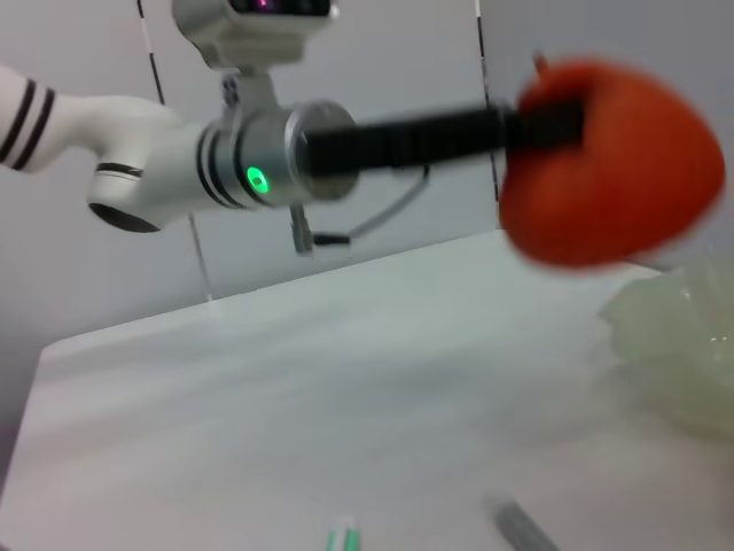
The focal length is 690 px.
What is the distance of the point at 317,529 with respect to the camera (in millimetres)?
383

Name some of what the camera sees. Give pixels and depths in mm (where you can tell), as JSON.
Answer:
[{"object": "plate", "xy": [677, 346], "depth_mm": 482}, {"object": "orange", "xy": [614, 167]}]

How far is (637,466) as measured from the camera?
39.4 centimetres

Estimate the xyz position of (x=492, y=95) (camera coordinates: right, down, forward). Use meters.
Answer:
(0.152, -0.234, 0.899)

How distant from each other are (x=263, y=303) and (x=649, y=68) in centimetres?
46.7

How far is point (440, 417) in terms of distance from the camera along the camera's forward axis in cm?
48.2

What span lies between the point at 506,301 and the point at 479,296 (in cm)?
3.5

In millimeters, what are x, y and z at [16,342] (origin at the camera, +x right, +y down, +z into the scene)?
(-408, 75, 800)

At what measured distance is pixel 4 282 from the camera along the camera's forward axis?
78.2 centimetres

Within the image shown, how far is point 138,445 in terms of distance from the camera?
1.680 feet

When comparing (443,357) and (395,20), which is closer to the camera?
(443,357)

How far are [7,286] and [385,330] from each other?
1.447 feet

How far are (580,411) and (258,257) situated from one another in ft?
1.67

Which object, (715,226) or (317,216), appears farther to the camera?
(317,216)

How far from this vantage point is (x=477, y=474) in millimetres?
409

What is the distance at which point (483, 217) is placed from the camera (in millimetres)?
954

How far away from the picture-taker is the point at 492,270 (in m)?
0.79

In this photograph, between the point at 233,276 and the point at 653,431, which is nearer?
the point at 653,431
